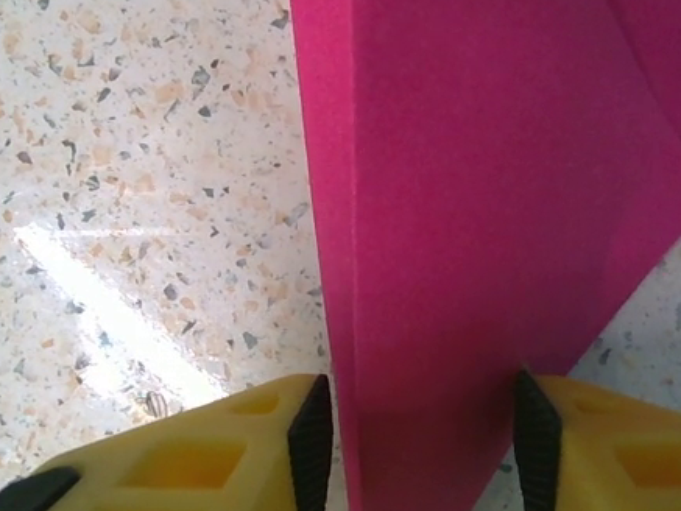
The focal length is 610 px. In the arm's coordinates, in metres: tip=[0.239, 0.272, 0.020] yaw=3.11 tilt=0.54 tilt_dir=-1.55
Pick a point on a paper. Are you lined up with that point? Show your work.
Paper: at (491, 111)
Spot straight below the gripper: (424, 400)
Error right in the picture ~ 0.012 m
Error up in the picture ~ 0.045 m
Picture right, in the arm's axes = (cos(yaw), sin(yaw)) = (cos(3.11), sin(3.11)) = (-1.000, 0.032)
Picture up, in the arm's axes = (-sin(yaw), cos(yaw)) = (-0.032, -1.000)
Move = error right * picture right + error up * picture up = 0.012 * (-1.000, 0.032) + 0.045 * (-0.032, -1.000) = (-0.013, -0.045) m
New position = tip + move = (0.239, 0.272) + (-0.013, -0.045) = (0.226, 0.227) m
Length of the move = sqrt((-0.013)**2 + (-0.045)**2) = 0.047 m
Lined up (within 0.02 m)? 0.047 >= 0.02, so no
